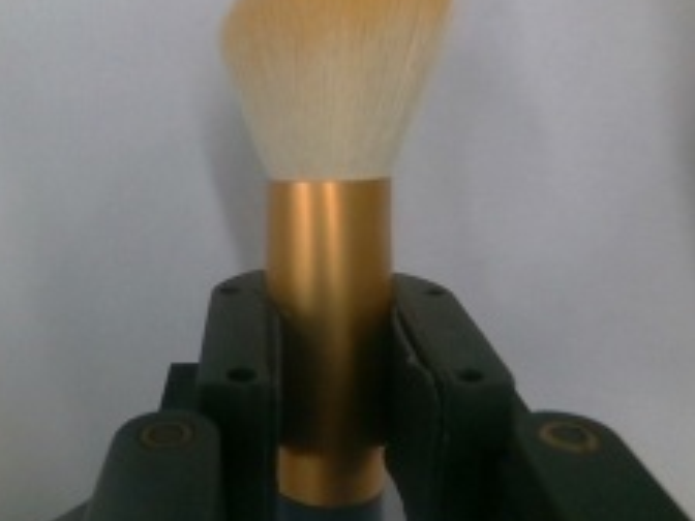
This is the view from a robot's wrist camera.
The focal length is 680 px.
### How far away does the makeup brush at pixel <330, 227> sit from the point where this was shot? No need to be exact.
About 8 centimetres

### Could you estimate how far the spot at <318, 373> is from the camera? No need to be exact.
About 8 centimetres

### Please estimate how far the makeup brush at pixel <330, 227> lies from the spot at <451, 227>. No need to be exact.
About 5 centimetres

